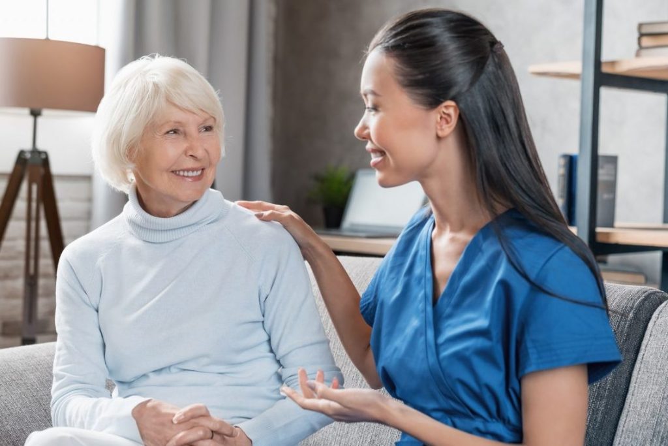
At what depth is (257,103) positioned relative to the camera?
153 inches

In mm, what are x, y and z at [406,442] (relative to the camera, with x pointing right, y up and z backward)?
(105, -318, -1244)

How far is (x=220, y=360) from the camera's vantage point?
1.49 meters

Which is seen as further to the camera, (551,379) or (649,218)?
(649,218)

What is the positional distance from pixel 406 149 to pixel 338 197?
2588 mm

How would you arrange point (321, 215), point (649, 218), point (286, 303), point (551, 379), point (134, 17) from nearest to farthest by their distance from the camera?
1. point (551, 379)
2. point (286, 303)
3. point (649, 218)
4. point (134, 17)
5. point (321, 215)

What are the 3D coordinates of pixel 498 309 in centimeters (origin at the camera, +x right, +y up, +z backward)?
(22, -11, -113)

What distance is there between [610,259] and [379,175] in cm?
203

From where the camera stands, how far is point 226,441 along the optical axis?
1363mm

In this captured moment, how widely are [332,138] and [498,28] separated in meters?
1.00

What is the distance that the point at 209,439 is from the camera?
1330 millimetres

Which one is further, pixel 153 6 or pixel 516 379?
pixel 153 6

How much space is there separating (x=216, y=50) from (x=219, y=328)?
250 centimetres

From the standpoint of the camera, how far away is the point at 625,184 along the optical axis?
2996 millimetres

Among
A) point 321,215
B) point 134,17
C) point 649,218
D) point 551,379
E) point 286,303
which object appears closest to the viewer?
point 551,379

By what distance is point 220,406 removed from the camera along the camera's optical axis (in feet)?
4.81

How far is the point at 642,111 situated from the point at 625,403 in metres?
1.82

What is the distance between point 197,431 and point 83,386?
0.29 metres

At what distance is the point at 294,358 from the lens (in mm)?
1463

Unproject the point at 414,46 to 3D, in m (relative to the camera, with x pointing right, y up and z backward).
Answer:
(0.11, 0.24, -1.16)

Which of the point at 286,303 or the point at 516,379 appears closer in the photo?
the point at 516,379

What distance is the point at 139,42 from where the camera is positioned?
3.50 metres

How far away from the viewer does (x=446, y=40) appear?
45.3 inches
